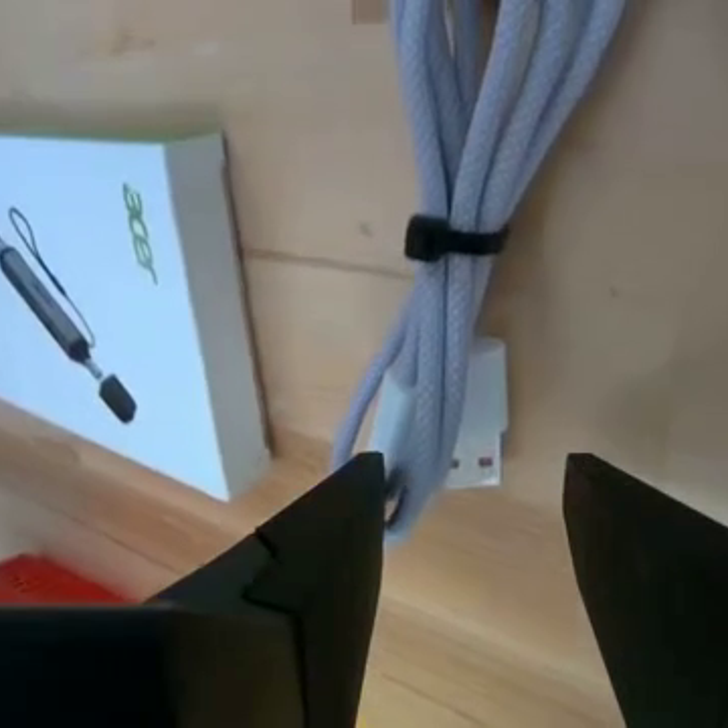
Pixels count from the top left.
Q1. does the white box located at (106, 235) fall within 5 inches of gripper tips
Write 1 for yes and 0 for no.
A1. 1

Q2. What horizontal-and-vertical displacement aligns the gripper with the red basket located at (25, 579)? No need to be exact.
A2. Left by 7 inches / down by 5 inches

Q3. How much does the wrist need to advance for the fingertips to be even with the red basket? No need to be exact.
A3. 6 inches

